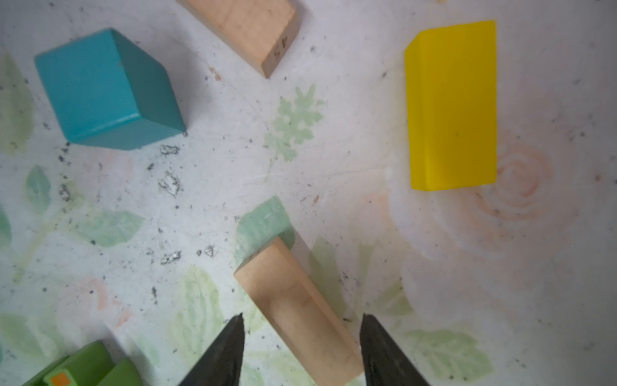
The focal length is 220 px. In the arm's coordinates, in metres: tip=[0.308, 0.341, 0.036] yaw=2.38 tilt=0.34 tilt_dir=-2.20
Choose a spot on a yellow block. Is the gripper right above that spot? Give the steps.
Yellow block: at (451, 55)
Spot straight below the gripper: (300, 322)
Offset right in the image ≈ 0.061 m
Offset up in the image ≈ 0.106 m
Image right, in the arm's axes = (cos(yaw), sin(yaw)) = (cos(2.38), sin(2.38)) = (-0.724, 0.690)
Image up, in the arm's axes = (-sin(yaw), cos(yaw)) = (-0.690, -0.724)
Move = offset right * image right + offset up * image up = 0.061 * (-0.724, 0.690) + 0.106 * (-0.690, -0.724) = (-0.117, -0.035) m
New position = tip + move = (0.308, 0.341) + (-0.117, -0.035) = (0.191, 0.306) m
Length of the move = sqrt((-0.117)^2 + (-0.035)^2) = 0.122 m
Lined up (within 0.02 m)? 0.122 >= 0.02, so no
